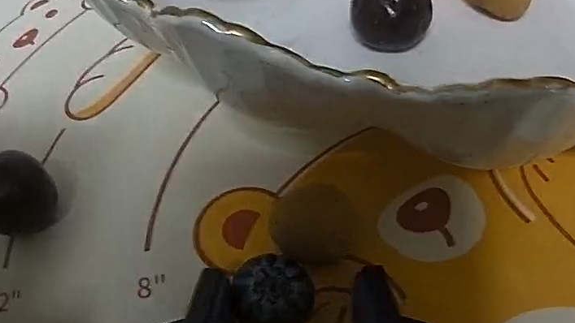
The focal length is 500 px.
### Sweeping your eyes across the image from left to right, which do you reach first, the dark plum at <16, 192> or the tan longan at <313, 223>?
the dark plum

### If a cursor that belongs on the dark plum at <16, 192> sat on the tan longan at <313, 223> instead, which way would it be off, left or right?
right

